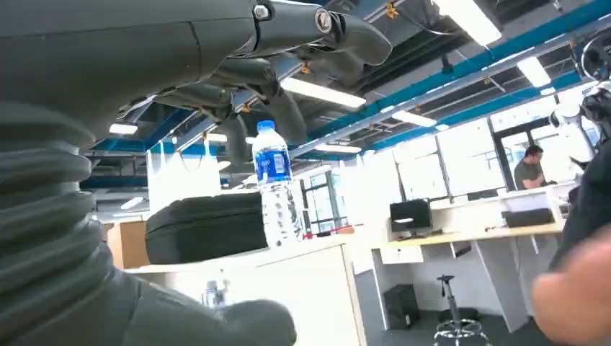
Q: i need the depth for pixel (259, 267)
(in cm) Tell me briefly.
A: 44.5 cm, roughly.
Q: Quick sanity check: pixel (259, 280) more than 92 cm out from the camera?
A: no
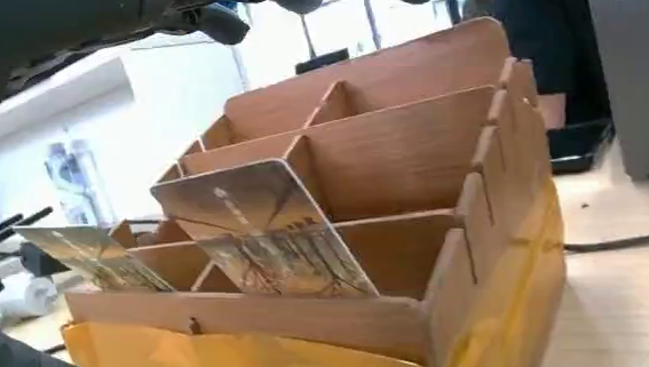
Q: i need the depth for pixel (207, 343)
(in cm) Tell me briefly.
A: 18.5 cm, roughly.
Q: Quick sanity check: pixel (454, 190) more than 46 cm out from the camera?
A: no
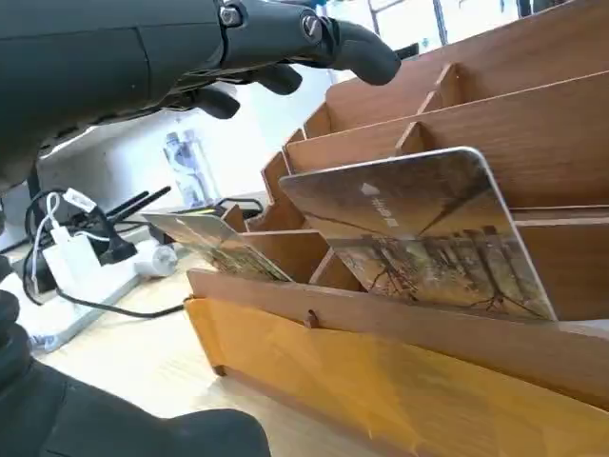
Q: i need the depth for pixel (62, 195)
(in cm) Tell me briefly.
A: 46.3 cm, roughly.
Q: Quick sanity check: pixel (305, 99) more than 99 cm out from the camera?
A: no
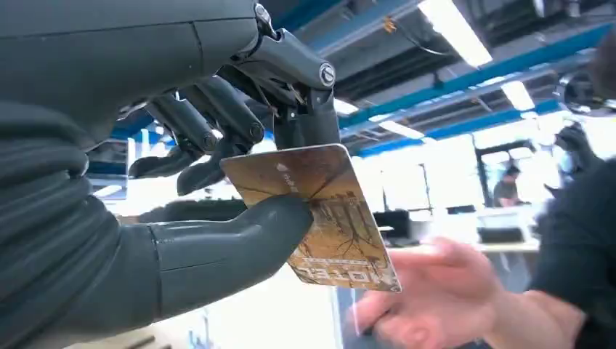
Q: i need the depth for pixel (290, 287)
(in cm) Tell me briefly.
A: 52.5 cm, roughly.
